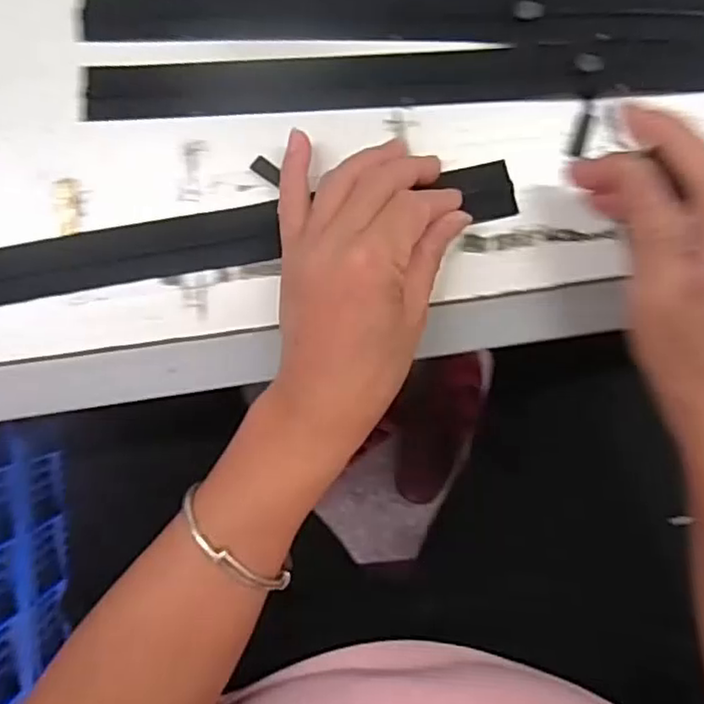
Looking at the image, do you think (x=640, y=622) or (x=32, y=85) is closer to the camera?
(x=32, y=85)

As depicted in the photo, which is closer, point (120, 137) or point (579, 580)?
point (120, 137)

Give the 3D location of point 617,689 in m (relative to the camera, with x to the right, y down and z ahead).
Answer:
(0.168, 0.209, 0.470)

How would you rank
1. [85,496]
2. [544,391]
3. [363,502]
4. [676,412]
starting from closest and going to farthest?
[676,412] < [85,496] < [544,391] < [363,502]

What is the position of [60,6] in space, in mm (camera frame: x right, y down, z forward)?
(-164, -193, 343)

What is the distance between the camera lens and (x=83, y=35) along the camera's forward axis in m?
0.344

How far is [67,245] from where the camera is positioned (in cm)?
34.5

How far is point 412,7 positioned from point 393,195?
0.122 meters

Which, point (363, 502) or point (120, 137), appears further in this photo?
point (363, 502)

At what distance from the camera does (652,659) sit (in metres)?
0.460

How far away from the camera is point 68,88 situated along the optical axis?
1.123ft

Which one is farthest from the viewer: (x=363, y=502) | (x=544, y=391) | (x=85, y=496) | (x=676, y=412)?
(x=363, y=502)

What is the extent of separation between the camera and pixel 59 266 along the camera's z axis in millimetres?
346

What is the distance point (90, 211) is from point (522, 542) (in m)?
0.377

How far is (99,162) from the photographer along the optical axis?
0.348m

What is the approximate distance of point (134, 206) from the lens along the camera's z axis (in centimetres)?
34.7

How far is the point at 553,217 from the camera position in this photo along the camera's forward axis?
350mm

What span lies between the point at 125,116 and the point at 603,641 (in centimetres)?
44.8

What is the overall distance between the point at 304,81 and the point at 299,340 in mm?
147

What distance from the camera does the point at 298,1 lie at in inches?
13.69

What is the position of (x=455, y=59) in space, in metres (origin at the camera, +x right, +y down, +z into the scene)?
(0.057, -0.161, 0.345)

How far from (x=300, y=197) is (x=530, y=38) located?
155 mm

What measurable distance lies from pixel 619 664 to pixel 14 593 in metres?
0.619
